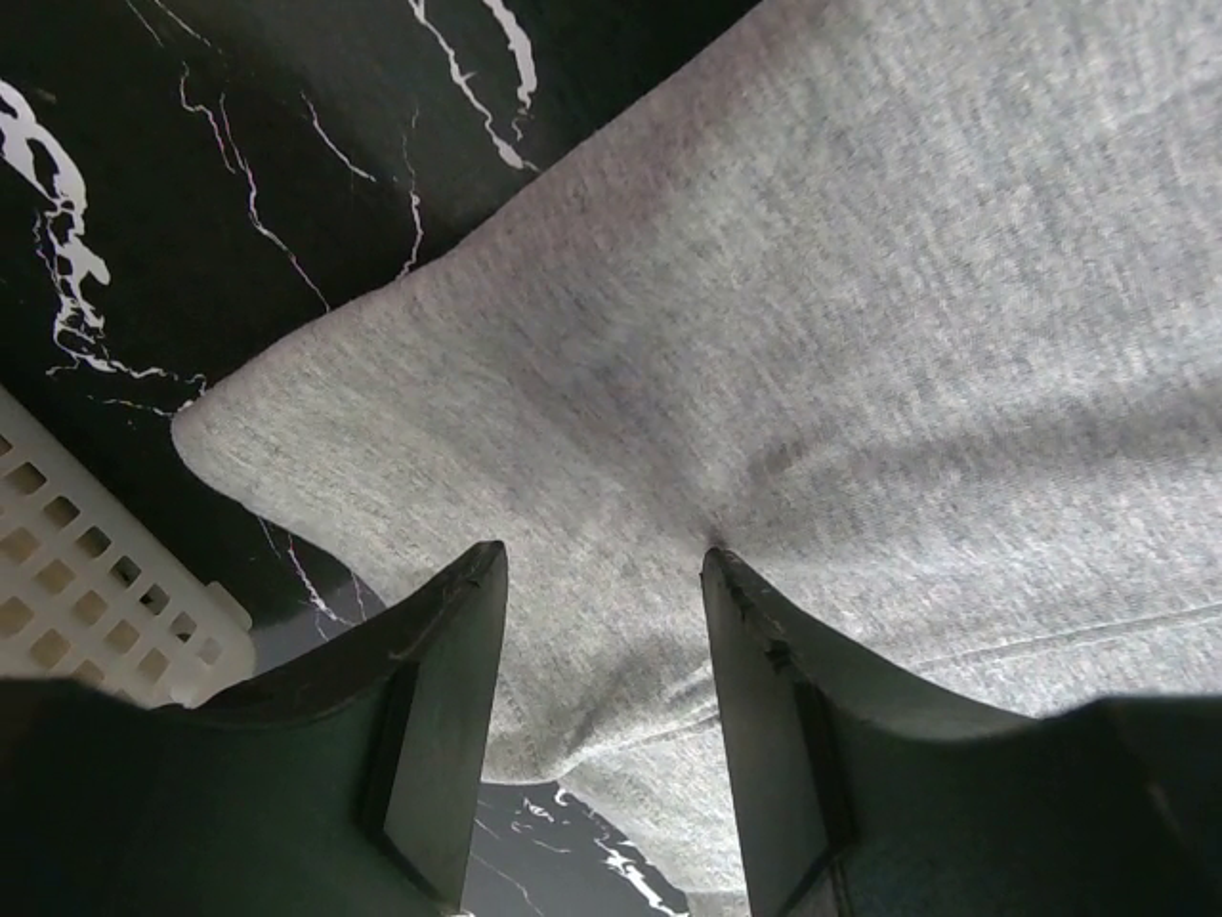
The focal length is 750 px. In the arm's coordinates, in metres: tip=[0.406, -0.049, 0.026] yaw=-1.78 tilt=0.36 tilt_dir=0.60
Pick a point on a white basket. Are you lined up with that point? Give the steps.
White basket: at (100, 606)
Spot straight below the gripper: (616, 533)
Offset right in the image: about -0.122 m
Offset up in the image: about -0.031 m
Image right, in the arm's axes = (cos(yaw), sin(yaw)) = (cos(-1.78), sin(-1.78)) = (-0.208, -0.978)
Image up, in the arm's axes = (-sin(yaw), cos(yaw)) = (0.978, -0.208)
Move = offset right * image right + offset up * image up = -0.122 * (-0.208, -0.978) + (-0.031) * (0.978, -0.208) = (-0.005, 0.126) m
Goal = tip + move = (0.406, -0.049) + (-0.005, 0.126) = (0.401, 0.077) m
Distance to move = sqrt((-0.005)^2 + 0.126^2) = 0.126 m
Lined up (within 0.02 m)? 0.126 >= 0.02, so no
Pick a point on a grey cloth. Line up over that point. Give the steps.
Grey cloth: at (860, 316)
Spot straight below the gripper: (616, 533)
Offset right in the image: about 0.040 m
Offset up in the image: about 0.053 m
Image right, in the arm's axes = (cos(yaw), sin(yaw)) = (cos(-1.78), sin(-1.78)) = (-0.208, -0.978)
Image up, in the arm's axes = (-sin(yaw), cos(yaw)) = (0.978, -0.208)
Move = offset right * image right + offset up * image up = 0.040 * (-0.208, -0.978) + 0.053 * (0.978, -0.208) = (0.044, -0.050) m
Goal = tip + move = (0.406, -0.049) + (0.044, -0.050) = (0.450, -0.099) m
Distance to move = sqrt(0.044^2 + (-0.050)^2) = 0.067 m
Already lined up (within 0.02 m)? 0.067 >= 0.02, so no
